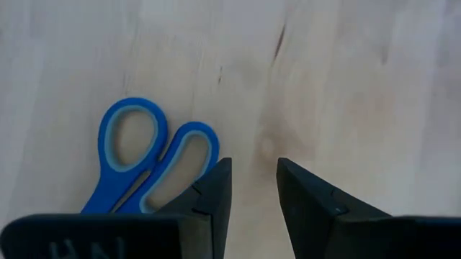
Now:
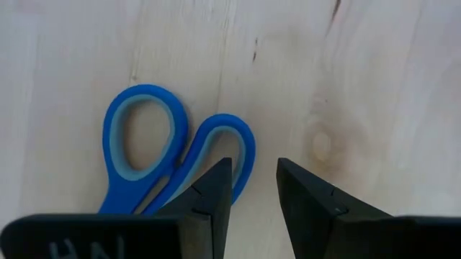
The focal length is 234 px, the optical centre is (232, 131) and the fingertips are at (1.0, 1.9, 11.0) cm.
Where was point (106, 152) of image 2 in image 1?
[101, 149]
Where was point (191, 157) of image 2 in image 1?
[169, 155]
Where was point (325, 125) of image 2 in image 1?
[270, 133]
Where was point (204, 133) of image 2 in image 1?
[181, 136]
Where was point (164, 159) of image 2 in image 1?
[148, 155]
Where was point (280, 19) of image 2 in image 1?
[238, 54]
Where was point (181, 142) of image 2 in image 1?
[161, 143]
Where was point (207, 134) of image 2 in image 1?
[183, 137]
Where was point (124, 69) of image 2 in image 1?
[118, 85]
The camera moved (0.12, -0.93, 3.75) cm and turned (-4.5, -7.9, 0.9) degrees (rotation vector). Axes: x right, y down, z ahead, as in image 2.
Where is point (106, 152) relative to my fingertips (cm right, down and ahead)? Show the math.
Match in image 1: (101, 149)
Lens distortion: small
With the camera's turn undone = (101, 149) rotated by (4.5, 7.9, -0.9) degrees = (141, 132)
Shift in x = 141 - 106 = 35 px
Pixels from centre = 141 - 232 = -91 px
Depth = (focal length * move right - pixels from centre * move ahead) / shift = (234 * 0.12 - (-91) * 3.75) / 35 = (28.08 - (-341.25)) / 35 = 369.33 / 35 = 10.6 cm
Right of the camera = (x - centre x) * depth / focal length = (106 - 232) * 10.6 / 234 = -5.7 cm
Down from the camera = (y - centre y) * depth / focal length = (152 - 131) * 10.6 / 234 = 1.0 cm
Offset = (right, down, depth) - fingertips = (-5.7, 1.0, 10.6) - (1.0, 1.9, 11.0) = (-6.7, -0.9, -0.4) cm
Between the fingers? no
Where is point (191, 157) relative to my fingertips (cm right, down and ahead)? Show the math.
Match in image 1: (169, 155)
Lens distortion: small
With the camera's turn undone = (169, 155) rotated by (4.5, 7.9, -0.9) degrees = (203, 137)
Shift in y = 137 - 157 = -20 px
Pixels from centre = 137 - 131 = 6 px
Depth = (focal length * move down - pixels from centre * move ahead) / shift = (234 * (-0.93) - 6 * 3.75) / (-20) = (-217.62 - 22.5) / (-20) = -240.12 / (-20) = 12.0 cm
Right of the camera = (x - centre x) * depth / focal length = (191 - 232) * 12.0 / 234 = -2.1 cm
Down from the camera = (y - centre y) * depth / focal length = (157 - 131) * 12.0 / 234 = 1.3 cm
Offset = (right, down, depth) - fingertips = (-2.1, 1.3, 12.0) - (1.0, 1.9, 11.0) = (-3.1, -0.6, 1.0) cm
Between the fingers? maybe
